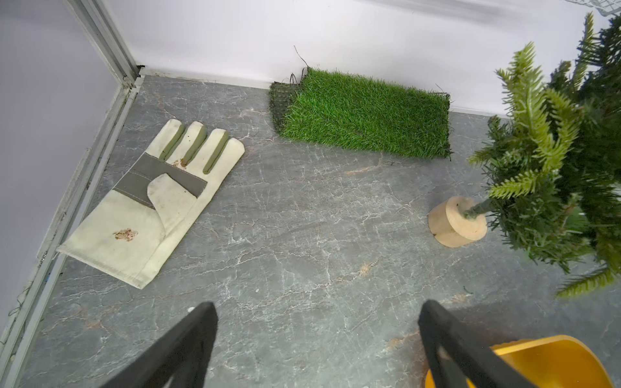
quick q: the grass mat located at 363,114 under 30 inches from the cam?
yep
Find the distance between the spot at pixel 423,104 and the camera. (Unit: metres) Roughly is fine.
0.48 metres
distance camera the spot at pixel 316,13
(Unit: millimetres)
398 millimetres
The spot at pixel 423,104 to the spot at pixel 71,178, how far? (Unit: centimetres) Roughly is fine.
66 centimetres
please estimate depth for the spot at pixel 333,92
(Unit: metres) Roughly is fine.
0.45 metres
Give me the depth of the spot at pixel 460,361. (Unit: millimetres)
70 millimetres
